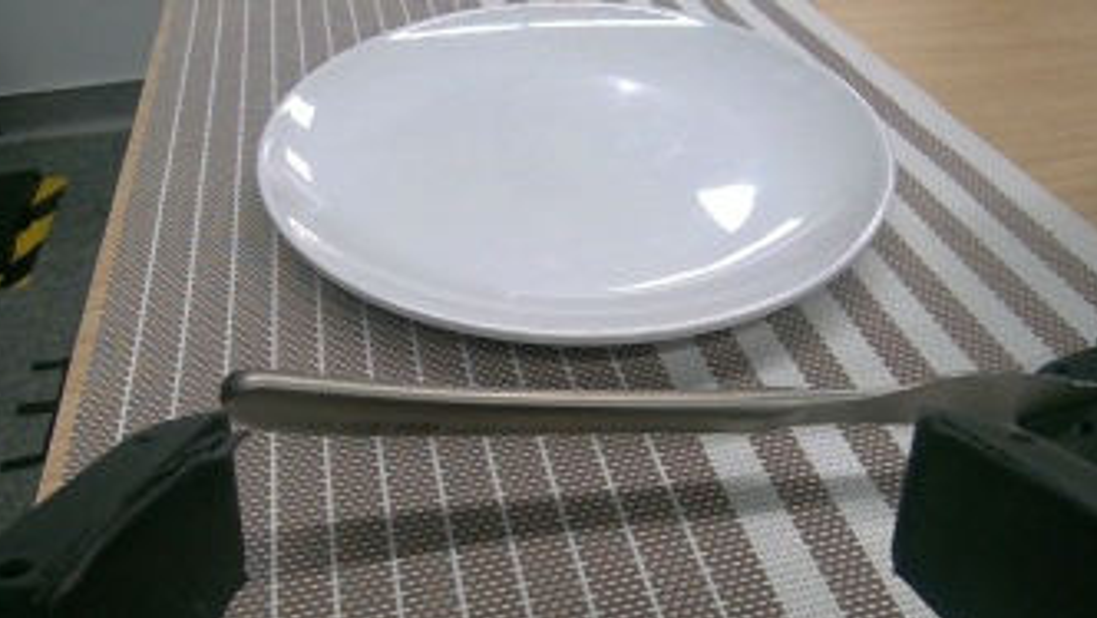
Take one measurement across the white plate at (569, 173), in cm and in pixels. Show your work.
Physical size ≈ 19.0 cm
Edge pixels: (259, 175), (890, 175)
Size in pixels = 890 − 259 = 631 px
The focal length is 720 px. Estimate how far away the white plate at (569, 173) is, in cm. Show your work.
Depth = focal length × physical size / size in pixels = 720 × 19.0 / 631 = 21.7 cm
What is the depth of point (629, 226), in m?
0.22
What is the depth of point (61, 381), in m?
1.01
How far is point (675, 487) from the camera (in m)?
0.16
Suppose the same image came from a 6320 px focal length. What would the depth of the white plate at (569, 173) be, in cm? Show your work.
Depth = focal length × physical size / size in pixels = 6320 × 19.0 / 631 = 190.3 cm
